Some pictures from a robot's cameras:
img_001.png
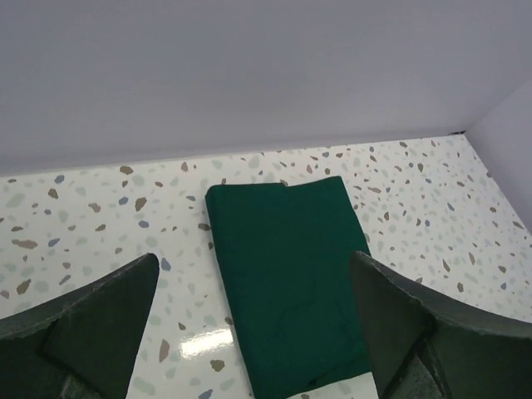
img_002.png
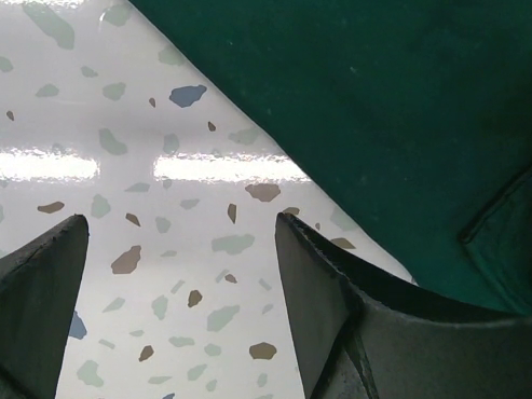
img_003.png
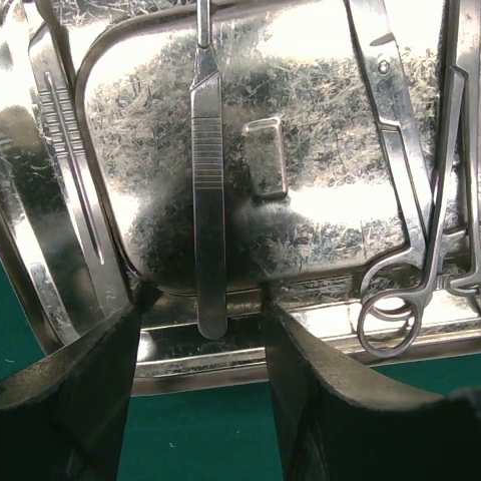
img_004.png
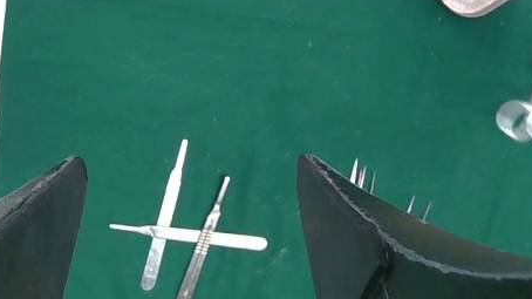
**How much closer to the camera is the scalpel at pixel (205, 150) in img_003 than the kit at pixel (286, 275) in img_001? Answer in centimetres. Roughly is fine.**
39 centimeters

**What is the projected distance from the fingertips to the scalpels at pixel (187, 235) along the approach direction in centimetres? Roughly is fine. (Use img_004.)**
About 7 centimeters

